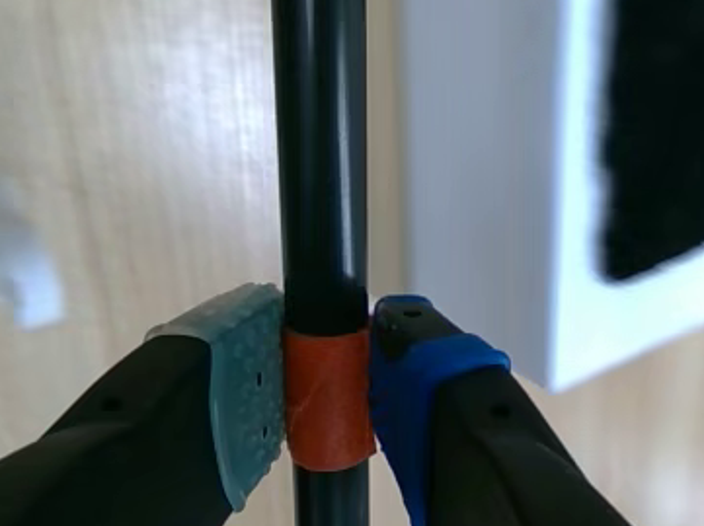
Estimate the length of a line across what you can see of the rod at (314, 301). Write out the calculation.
True span ≈ 1.3 cm
Opposite edges: (284, 302), (366, 301)
Span in pixels = sqrt((366 - 284)^2 + (302 - 301)^2) = 82 px
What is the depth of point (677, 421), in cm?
45.6
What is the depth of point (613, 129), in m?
0.21
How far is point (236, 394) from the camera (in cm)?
10.6
